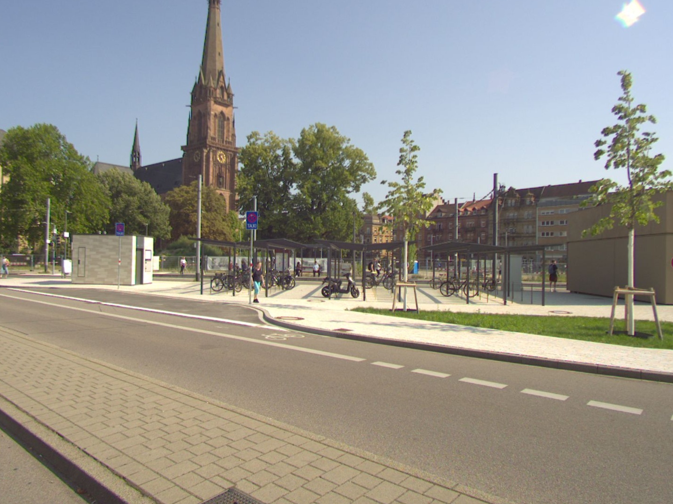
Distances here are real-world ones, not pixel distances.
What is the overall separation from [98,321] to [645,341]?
12067 millimetres

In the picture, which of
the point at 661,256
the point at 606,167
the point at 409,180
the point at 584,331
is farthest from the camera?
the point at 661,256

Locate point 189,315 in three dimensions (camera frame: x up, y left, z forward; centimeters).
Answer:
(-177, 421, 1308)

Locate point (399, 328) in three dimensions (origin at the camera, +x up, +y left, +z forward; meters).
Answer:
(-1.73, -1.42, 10.99)

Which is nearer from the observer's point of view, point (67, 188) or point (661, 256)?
point (661, 256)

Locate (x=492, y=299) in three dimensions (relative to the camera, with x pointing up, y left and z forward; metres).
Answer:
(-2.21, -7.42, 23.21)

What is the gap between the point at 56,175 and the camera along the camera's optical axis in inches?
2497

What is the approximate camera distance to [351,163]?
62644 mm

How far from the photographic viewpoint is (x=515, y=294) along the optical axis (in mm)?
26394

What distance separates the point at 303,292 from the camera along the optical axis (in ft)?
81.7

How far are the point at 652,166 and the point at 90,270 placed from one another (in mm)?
25838

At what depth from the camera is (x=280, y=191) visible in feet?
226

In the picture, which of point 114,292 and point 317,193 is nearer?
point 114,292

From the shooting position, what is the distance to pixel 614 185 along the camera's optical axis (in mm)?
10779

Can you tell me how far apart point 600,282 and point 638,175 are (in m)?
15.3

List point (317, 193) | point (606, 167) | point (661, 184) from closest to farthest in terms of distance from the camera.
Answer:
point (661, 184) → point (606, 167) → point (317, 193)

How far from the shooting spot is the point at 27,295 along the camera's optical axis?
19.4 metres

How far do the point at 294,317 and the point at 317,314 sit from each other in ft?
4.84

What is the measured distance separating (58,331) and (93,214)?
215ft

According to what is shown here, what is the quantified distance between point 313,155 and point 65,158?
1467 inches

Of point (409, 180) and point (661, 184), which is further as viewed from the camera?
point (409, 180)

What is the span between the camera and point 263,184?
66843mm

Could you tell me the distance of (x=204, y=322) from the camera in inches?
461
